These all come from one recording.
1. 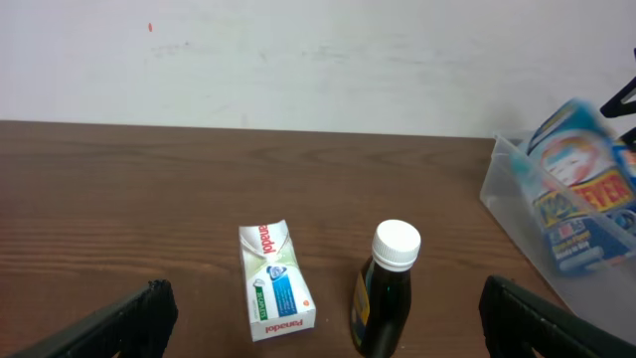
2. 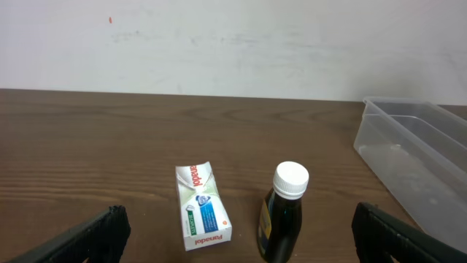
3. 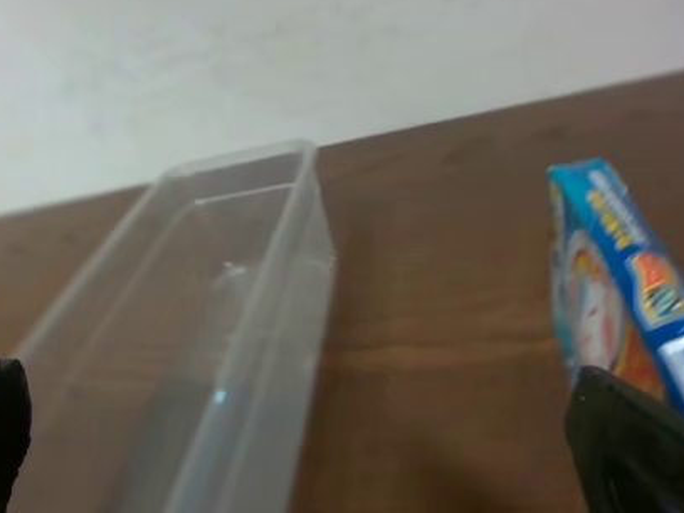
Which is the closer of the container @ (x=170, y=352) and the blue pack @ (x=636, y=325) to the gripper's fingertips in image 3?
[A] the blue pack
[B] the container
A

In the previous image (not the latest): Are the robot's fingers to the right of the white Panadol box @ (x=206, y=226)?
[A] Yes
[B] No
A

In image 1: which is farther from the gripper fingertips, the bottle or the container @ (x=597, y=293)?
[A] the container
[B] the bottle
A

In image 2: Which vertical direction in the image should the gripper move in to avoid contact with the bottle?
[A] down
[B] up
B

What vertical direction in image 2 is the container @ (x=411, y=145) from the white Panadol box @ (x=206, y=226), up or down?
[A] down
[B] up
B

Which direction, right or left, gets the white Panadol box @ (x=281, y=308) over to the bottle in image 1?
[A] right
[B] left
A

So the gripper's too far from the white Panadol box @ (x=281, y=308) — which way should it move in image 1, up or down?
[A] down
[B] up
A

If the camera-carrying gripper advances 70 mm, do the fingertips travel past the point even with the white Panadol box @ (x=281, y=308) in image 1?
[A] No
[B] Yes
A

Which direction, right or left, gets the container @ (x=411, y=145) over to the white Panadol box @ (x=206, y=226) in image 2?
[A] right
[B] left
B

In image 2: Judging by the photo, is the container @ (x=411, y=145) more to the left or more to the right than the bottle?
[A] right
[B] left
A

